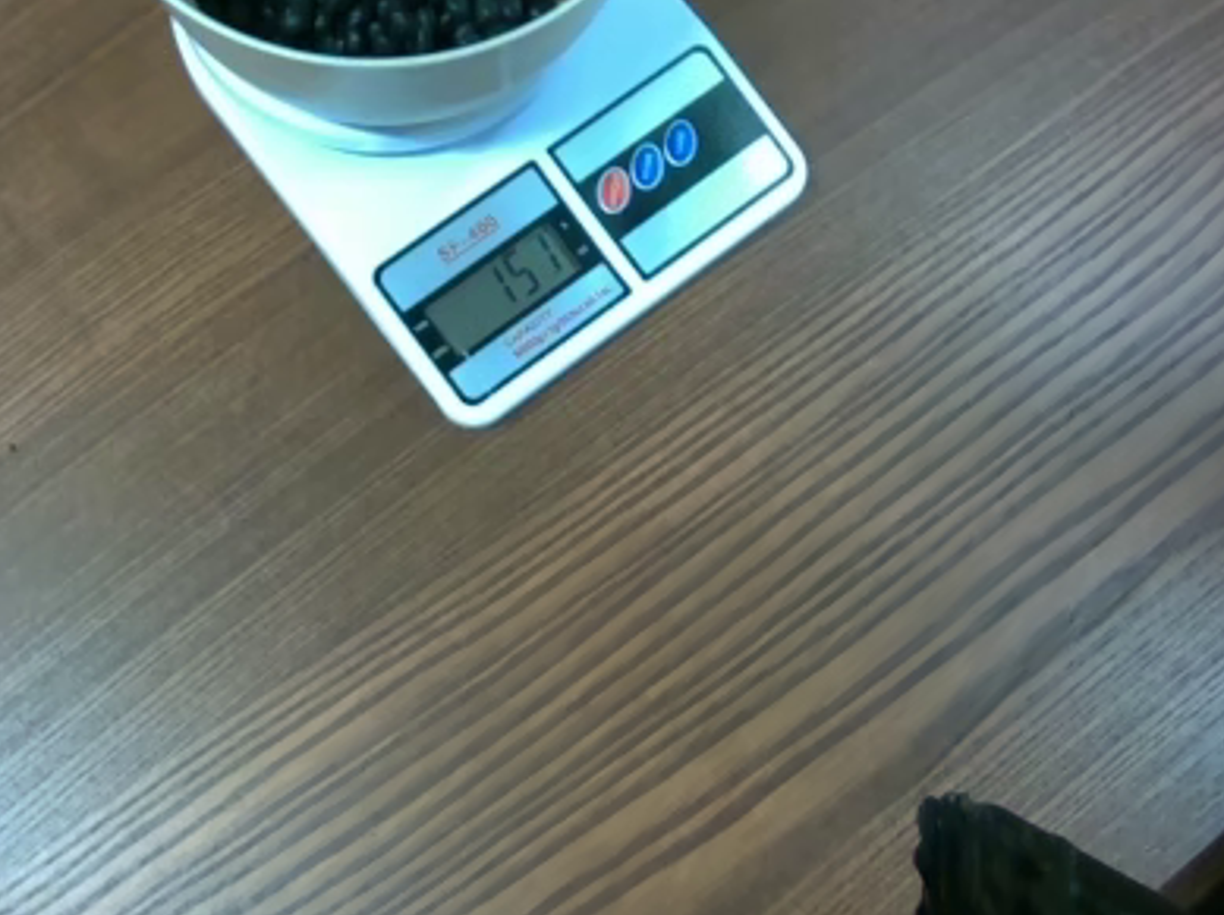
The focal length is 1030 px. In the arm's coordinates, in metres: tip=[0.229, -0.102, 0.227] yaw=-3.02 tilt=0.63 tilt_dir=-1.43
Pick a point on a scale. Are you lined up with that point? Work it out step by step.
Scale: at (517, 227)
Where the gripper would land if lowered vertically: (478, 719)
Error right in the image ≈ 0.011 m
Error up in the image ≈ 0.159 m
Image right, in the arm's axes = (cos(yaw), sin(yaw)) = (cos(-3.02), sin(-3.02)) = (-0.993, -0.121)
Image up, in the arm's axes = (-sin(yaw), cos(yaw)) = (0.121, -0.993)
Move = error right × image right + error up × image up = 0.011 × (-0.993, -0.121) + 0.159 × (0.121, -0.993) = (0.008, -0.159) m
Goal = tip + move = (0.229, -0.102) + (0.008, -0.159) = (0.237, -0.261) m
Length of the move = √(0.008² + (-0.159)²) = 0.159 m
Lined up (within 0.02 m)? 0.159 ≥ 0.02, so no
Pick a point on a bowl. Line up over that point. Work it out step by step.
Bowl: at (385, 92)
Where the gripper would land if lowered vertically: (478, 719)
Error right in the image ≈ -0.026 m
Error up in the image ≈ 0.167 m
Image right, in the arm's axes = (cos(yaw), sin(yaw)) = (cos(-3.02), sin(-3.02)) = (-0.993, -0.121)
Image up, in the arm's axes = (-sin(yaw), cos(yaw)) = (0.121, -0.993)
Move = error right × image right + error up × image up = -0.026 × (-0.993, -0.121) + 0.167 × (0.121, -0.993) = (0.046, -0.163) m
Goal = tip + move = (0.229, -0.102) + (0.046, -0.163) = (0.275, -0.265) m
Length of the move = √(0.046² + (-0.163)²) = 0.169 m
Already lined up (within 0.02 m)? 0.169 ≥ 0.02, so no
